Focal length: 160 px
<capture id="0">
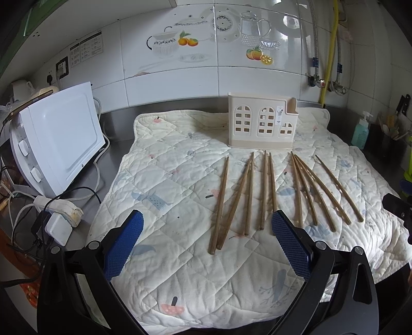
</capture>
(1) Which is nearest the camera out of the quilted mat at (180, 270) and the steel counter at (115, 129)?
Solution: The quilted mat
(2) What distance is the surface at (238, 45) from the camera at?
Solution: About 40.8 cm
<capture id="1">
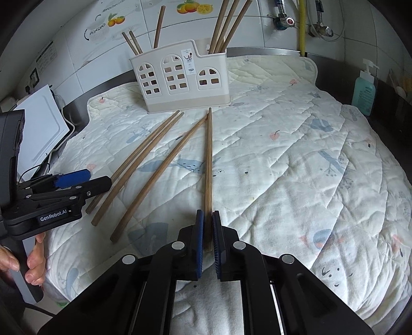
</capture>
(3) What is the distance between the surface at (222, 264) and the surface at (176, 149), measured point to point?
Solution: About 16.0 cm
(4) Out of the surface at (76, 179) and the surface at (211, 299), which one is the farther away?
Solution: The surface at (76, 179)
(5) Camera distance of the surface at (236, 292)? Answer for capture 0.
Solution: About 14.3 cm
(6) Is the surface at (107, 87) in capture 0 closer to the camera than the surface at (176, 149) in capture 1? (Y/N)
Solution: N
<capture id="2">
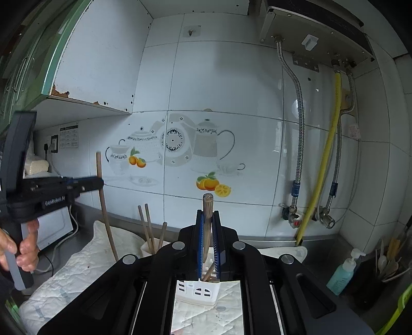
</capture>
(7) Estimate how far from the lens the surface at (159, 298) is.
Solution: About 4.4 cm
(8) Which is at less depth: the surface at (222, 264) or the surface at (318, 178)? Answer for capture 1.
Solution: The surface at (222, 264)
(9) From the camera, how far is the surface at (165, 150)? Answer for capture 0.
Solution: About 42.6 cm
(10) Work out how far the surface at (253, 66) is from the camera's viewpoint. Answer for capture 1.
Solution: About 34.8 cm
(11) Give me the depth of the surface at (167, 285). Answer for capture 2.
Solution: About 5.2 cm
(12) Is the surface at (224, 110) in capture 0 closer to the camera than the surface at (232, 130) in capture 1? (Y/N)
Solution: N
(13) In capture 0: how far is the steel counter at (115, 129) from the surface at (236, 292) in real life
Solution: About 62.0 cm
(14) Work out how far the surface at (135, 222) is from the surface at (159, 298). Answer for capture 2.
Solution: About 50.1 cm
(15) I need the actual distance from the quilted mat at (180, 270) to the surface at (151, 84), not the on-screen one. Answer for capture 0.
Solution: About 53.7 cm
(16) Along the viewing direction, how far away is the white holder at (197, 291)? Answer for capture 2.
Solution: About 29.2 cm
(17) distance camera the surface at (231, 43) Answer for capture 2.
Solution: About 35.9 cm
